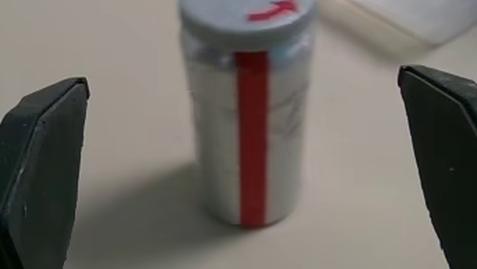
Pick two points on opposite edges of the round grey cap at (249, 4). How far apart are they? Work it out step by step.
Real size ≈ 4.6 cm
Opposite edges: (180, 4), (314, 4)
Size in the image = 314 − 180 = 134 px
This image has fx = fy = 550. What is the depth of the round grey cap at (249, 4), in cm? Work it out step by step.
Distance from the camera = focal length × real size ÷ size in the image = 550 × 4.6 ÷ 134 = 18.9 cm
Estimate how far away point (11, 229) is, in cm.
8.0
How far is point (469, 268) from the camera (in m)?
0.091
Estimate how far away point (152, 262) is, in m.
0.239
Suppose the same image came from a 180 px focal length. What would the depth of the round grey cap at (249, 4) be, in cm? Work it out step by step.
Distance from the camera = focal length × real size ÷ size in the image = 180 × 4.6 ÷ 134 = 6.2 cm
